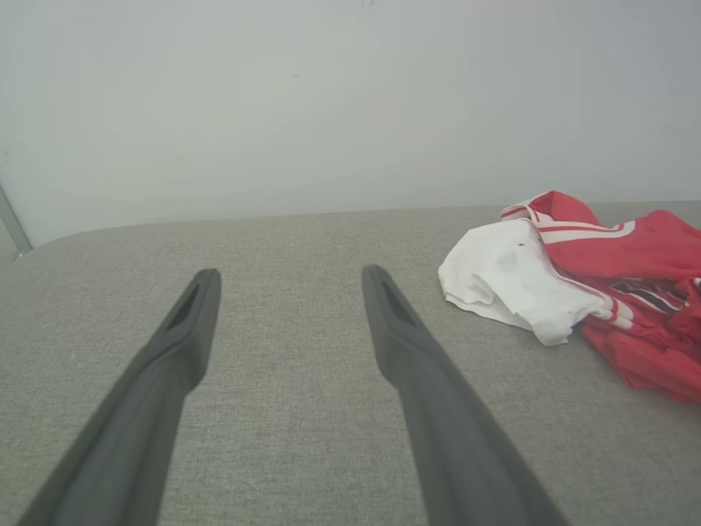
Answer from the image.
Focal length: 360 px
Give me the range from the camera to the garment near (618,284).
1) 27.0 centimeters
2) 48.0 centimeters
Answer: 1) 27.0 centimeters
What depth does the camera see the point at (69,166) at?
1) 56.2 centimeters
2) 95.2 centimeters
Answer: 1) 56.2 centimeters
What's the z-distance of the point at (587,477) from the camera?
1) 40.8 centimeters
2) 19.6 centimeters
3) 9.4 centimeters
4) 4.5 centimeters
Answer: 2) 19.6 centimeters
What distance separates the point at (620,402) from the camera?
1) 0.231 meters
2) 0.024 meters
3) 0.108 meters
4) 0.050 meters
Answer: 1) 0.231 meters
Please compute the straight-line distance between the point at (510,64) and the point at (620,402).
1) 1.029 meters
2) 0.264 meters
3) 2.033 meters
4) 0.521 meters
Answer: 4) 0.521 meters
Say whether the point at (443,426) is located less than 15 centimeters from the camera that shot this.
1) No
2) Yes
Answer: 2) Yes
